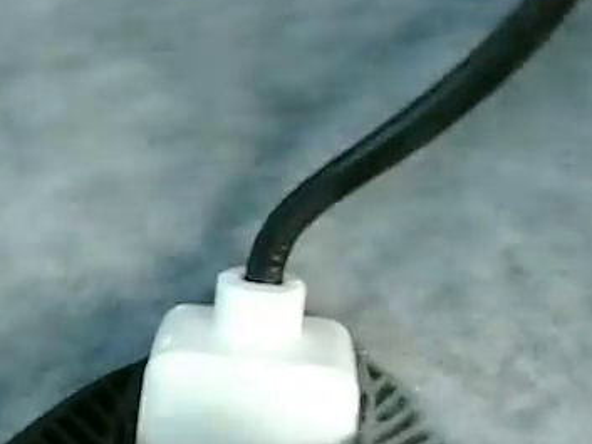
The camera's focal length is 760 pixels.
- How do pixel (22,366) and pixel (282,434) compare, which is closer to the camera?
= pixel (282,434)
